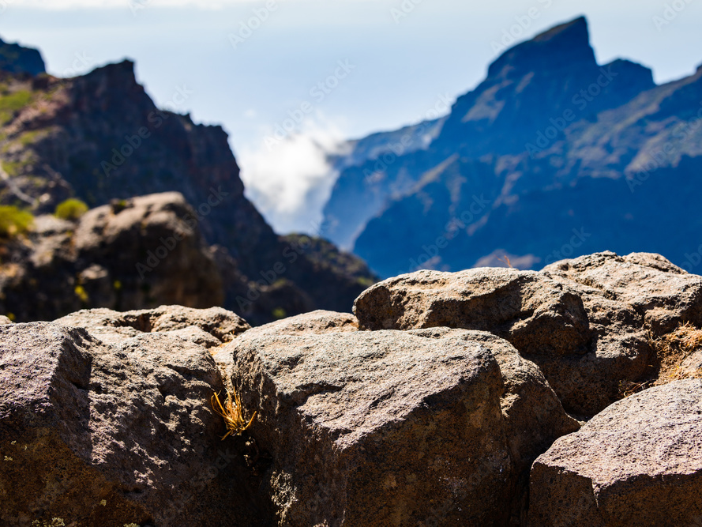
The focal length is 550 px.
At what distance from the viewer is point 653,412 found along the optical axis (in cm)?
402

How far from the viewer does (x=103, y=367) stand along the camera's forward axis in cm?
422

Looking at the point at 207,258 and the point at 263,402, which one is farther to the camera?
the point at 207,258

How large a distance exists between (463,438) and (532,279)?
232 cm

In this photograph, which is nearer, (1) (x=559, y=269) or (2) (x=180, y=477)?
(2) (x=180, y=477)

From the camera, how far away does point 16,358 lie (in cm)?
378

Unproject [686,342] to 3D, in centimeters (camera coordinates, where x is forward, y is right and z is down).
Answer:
(518, 317, 75)

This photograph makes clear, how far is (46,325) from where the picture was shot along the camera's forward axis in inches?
163

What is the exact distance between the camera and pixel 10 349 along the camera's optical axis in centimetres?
383

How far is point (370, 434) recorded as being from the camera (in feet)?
11.9

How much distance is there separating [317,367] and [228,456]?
1.08 m

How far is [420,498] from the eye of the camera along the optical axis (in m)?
3.65

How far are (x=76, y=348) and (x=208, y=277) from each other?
1770 inches

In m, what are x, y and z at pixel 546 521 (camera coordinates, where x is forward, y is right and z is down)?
(3.67, 1.31, 1.72)

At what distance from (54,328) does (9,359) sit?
40 cm

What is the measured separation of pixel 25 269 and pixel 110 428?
129ft

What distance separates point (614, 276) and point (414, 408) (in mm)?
3778

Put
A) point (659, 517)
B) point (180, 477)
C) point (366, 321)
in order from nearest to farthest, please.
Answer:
point (659, 517), point (180, 477), point (366, 321)

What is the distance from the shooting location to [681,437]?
3.67 metres

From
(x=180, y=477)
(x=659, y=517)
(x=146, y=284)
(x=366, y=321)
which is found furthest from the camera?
(x=146, y=284)

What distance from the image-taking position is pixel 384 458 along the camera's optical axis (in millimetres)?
3623

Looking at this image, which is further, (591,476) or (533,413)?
(533,413)

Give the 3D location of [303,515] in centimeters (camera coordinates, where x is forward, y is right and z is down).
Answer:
(382, -33, 175)
